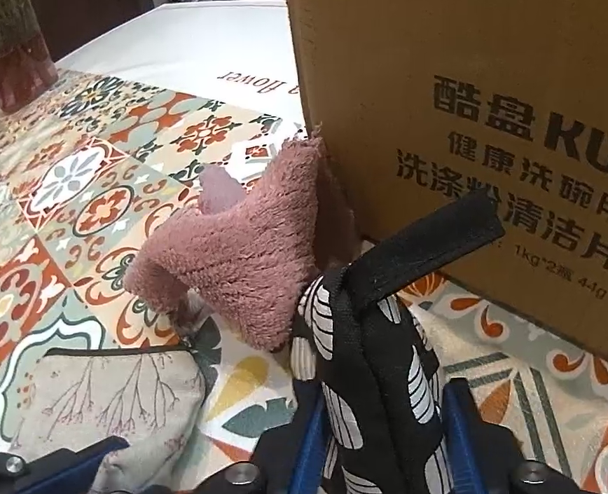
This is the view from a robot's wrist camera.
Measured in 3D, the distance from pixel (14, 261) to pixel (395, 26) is 12.0 in.
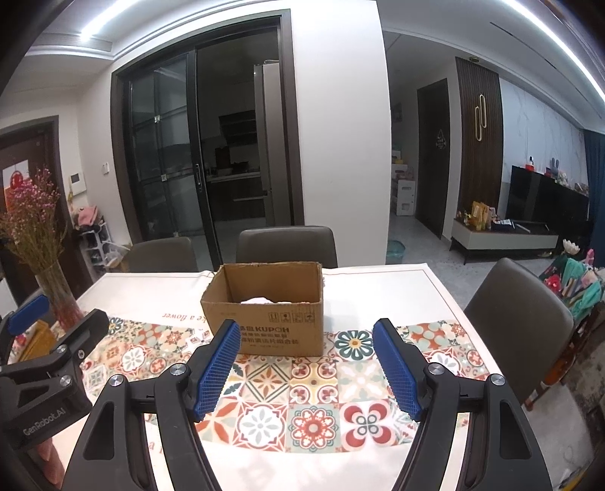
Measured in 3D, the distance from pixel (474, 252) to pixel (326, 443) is 98.8 in.
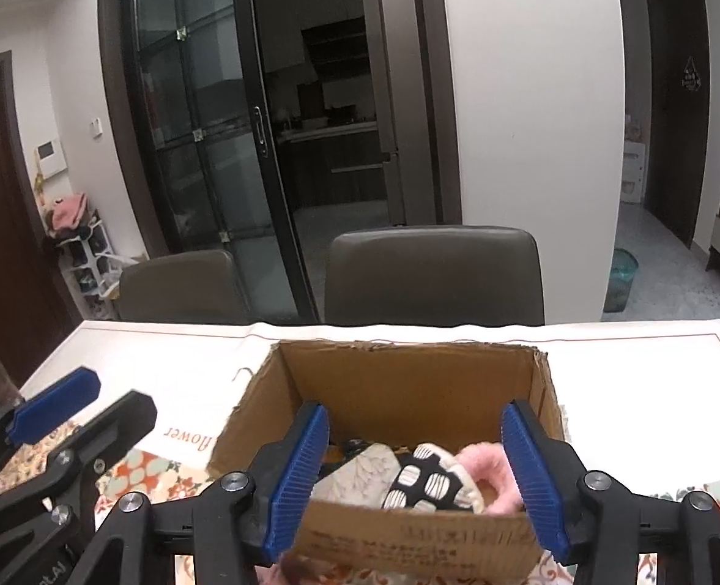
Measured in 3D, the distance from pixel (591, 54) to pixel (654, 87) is 93.2 in.
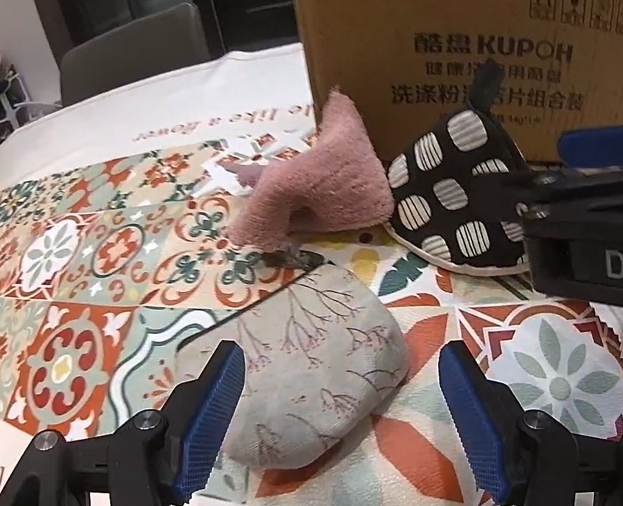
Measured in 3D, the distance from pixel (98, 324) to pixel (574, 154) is 11.2 in.
